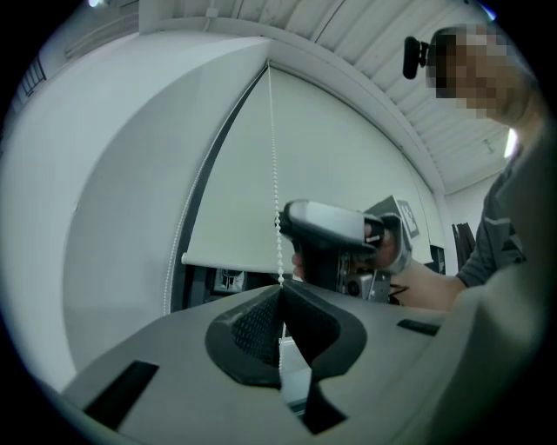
### Depth-wise, the cream fabric roller blind at 348,166 or the surface at 345,120: which comes first?
(A) the surface at 345,120
(B) the cream fabric roller blind at 348,166
(B)

### The surface at 199,292 is further than the surface at 399,234 by how much?
(A) 5.2 inches
(B) 7.9 inches
(A)

### How far away does the surface at 238,112 sit from the point where this was shot?
(A) 8.0 inches
(B) 2.6 inches
(C) 14.2 inches
(D) 4.5 inches
(C)

### Tell me the distance between the camera and the surface at 372,195.
(A) 11.7 inches
(B) 30.7 inches
(C) 7.2 inches
(D) 18.9 inches
(D)

### Measure the surface at 372,195 to the cream fabric roller blind at 348,166, straight line.
(A) 6.4 inches
(B) 29.8 inches
(C) 13.8 inches
(A)

### does the surface at 363,235 sit further than 3 inches away from the lens
(A) No
(B) Yes
(B)

### So is the surface at 311,203 further from the camera than 3 inches, would you say?
(A) Yes
(B) No
(A)

